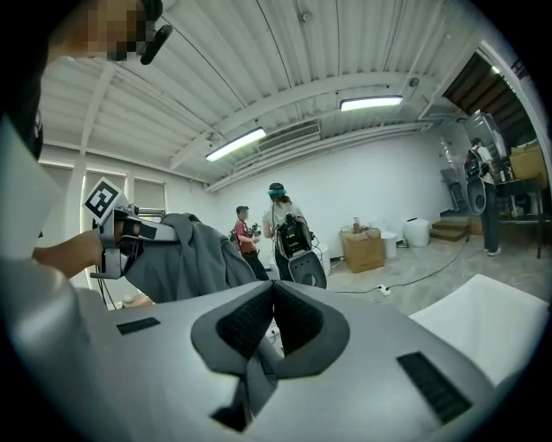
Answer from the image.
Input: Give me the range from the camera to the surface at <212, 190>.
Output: approx. 3332 millimetres
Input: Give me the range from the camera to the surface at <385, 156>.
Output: approx. 2369 millimetres
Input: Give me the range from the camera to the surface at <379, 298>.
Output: approx. 1112 millimetres
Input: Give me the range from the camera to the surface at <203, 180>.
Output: approx. 3053 millimetres
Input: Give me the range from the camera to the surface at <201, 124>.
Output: approx. 1640 millimetres
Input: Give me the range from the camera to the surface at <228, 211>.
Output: approx. 3541 millimetres
